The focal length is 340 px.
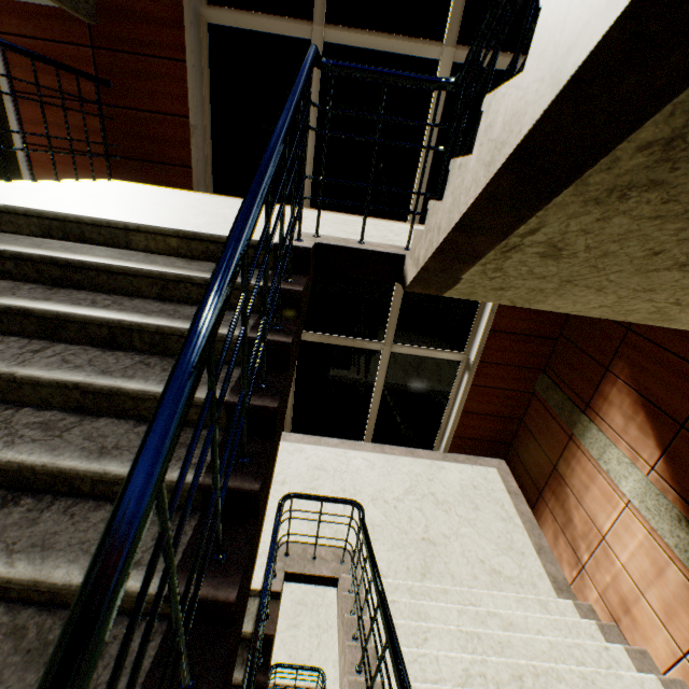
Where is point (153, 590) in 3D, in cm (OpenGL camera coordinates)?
(-62, -79, -111)

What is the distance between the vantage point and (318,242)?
7.34 ft

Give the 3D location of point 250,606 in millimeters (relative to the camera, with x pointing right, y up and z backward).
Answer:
(-971, -2703, -3553)

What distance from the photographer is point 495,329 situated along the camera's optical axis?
15.8 ft

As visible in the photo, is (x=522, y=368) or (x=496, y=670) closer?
(x=496, y=670)

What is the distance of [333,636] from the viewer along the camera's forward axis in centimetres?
620

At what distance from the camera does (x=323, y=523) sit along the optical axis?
170 inches

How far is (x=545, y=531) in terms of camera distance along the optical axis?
4562 mm

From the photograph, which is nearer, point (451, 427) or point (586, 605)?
point (586, 605)

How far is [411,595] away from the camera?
3.52 meters

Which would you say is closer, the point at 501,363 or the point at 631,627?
the point at 631,627

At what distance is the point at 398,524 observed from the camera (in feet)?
14.6

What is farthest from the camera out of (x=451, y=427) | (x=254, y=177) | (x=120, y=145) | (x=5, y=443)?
(x=451, y=427)

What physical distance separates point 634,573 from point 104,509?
4.41 metres

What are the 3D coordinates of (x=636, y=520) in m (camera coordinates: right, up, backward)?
(2.80, -1.69, -3.30)

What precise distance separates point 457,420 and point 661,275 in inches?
168

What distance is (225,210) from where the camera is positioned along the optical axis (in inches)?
119

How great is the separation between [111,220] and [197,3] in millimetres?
3108

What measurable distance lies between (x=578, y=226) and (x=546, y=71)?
1.98 ft

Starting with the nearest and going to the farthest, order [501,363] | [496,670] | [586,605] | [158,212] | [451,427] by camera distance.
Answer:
[158,212]
[496,670]
[586,605]
[501,363]
[451,427]

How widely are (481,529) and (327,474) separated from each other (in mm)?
2180

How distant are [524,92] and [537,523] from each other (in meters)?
5.42

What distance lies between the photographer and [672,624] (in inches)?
113
